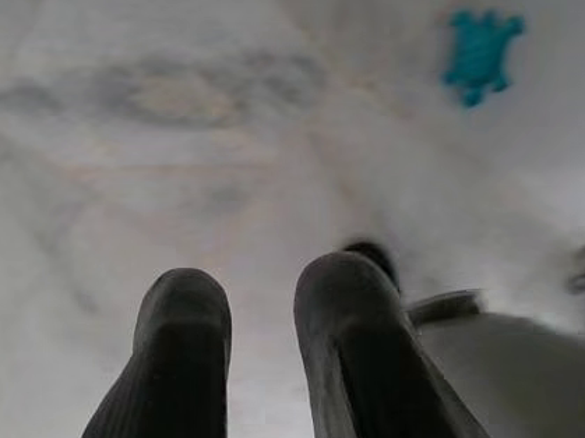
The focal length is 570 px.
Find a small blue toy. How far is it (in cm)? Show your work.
Location: (479, 52)
Edge pixels: (476, 104), (488, 10)
Size in pixels = √((488 − 476)² + (104 − 10)²) = 95 px
True size ≈ 9.1 cm
Depth = focal length × true size ÷ size in pixels = 570 × 9.1 ÷ 95 = 54.6 cm
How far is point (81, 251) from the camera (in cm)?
65.6
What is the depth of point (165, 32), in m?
0.607
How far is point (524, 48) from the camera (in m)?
0.552
